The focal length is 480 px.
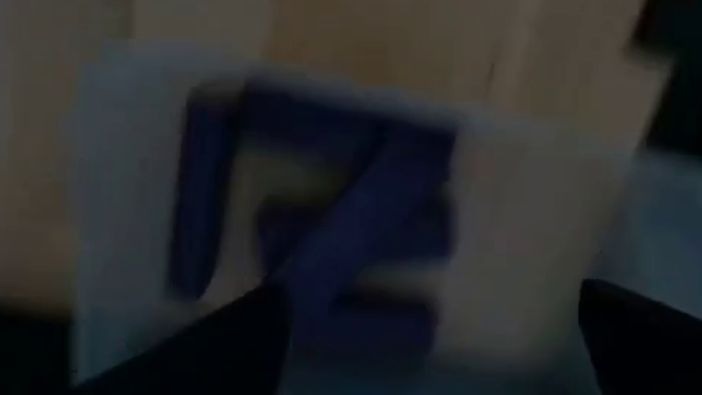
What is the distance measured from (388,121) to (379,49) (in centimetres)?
2.7

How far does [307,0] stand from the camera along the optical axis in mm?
172

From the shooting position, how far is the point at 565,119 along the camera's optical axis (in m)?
0.186

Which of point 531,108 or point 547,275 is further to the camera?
point 547,275

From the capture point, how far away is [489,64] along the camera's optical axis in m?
0.179

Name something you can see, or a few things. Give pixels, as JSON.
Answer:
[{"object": "clear tray", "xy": [537, 212]}]

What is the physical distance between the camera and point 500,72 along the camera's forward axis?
18.0 centimetres

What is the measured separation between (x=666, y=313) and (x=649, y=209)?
0.142 m

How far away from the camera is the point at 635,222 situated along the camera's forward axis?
0.200 metres

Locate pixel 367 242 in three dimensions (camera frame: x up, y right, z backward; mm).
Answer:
(-16, 6, -176)

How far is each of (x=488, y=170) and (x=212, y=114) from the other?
4.21 inches

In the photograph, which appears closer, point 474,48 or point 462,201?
point 474,48

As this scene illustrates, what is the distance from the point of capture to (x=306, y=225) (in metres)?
0.181

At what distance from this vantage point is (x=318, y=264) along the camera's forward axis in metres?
0.178

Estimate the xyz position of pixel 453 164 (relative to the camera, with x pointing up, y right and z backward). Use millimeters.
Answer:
(13, 41, -191)

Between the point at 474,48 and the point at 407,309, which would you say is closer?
the point at 474,48

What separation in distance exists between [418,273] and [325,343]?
5.0 centimetres

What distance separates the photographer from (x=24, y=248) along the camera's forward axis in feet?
0.679
